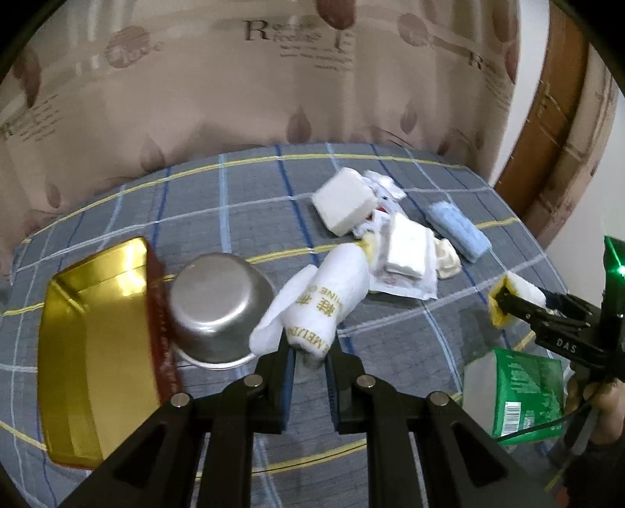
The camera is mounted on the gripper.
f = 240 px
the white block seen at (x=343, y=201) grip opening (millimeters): 73
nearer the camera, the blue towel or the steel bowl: steel bowl
